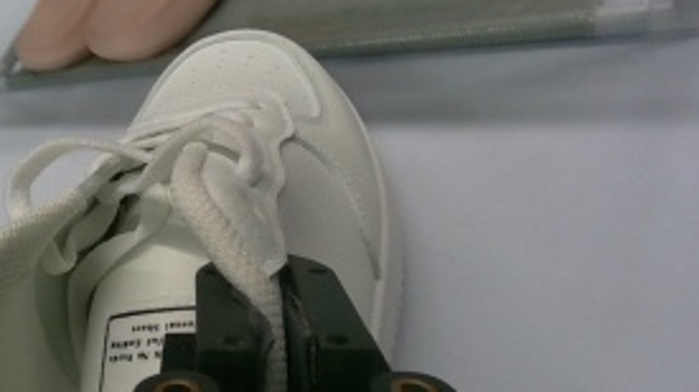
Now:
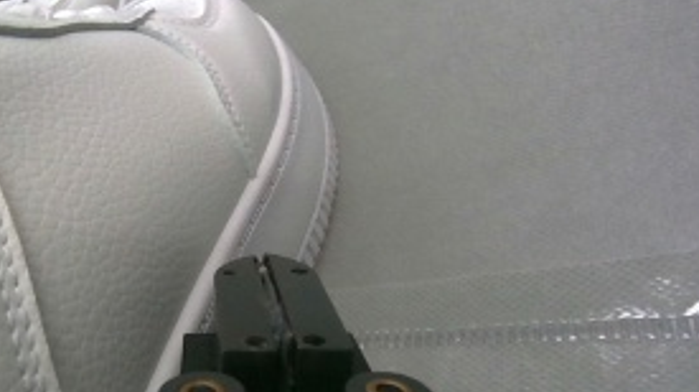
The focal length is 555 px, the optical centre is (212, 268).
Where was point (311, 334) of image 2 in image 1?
on the gripper
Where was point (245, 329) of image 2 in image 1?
on the gripper
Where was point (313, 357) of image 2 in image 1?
on the gripper
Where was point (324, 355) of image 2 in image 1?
on the gripper
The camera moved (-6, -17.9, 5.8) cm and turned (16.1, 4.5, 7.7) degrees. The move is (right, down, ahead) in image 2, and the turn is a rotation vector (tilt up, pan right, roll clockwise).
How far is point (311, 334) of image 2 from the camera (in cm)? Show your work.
Match in image 1: it moves with the camera, so can't triangulate
Estimated depth ≈ 8.1 cm
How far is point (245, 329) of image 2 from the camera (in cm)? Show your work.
Match in image 1: it moves with the camera, so can't triangulate
Estimated depth ≈ 8.4 cm
